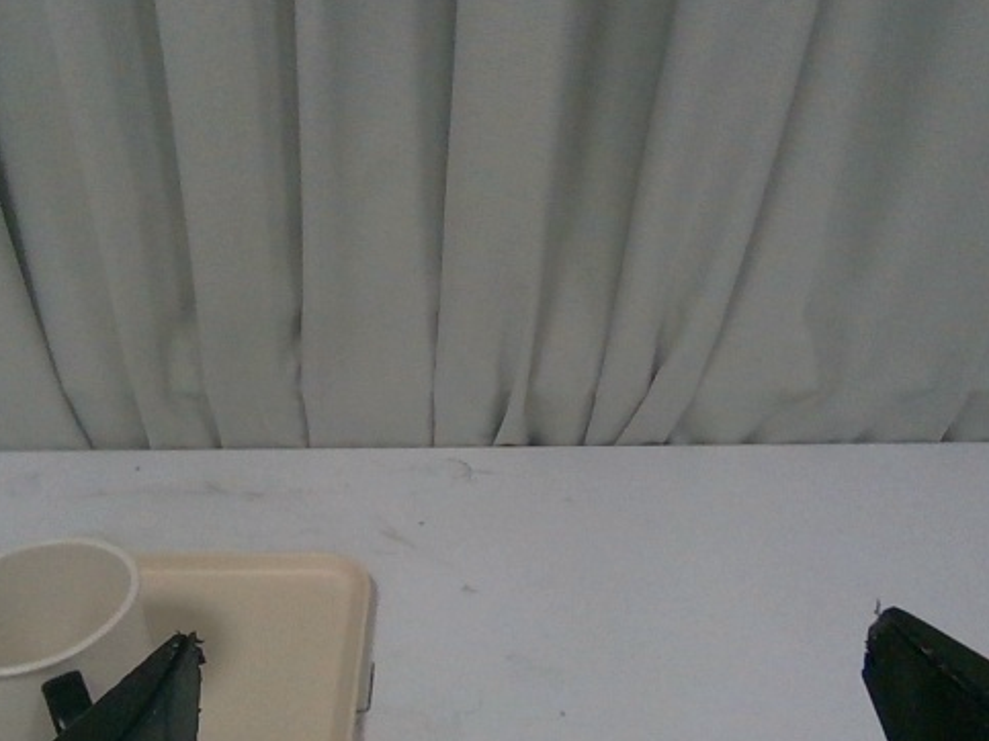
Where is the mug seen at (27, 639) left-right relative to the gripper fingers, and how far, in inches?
8.9 inches left

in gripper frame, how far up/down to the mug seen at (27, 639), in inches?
9.1 inches down

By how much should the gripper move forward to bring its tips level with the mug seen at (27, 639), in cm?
~24.7 centimetres

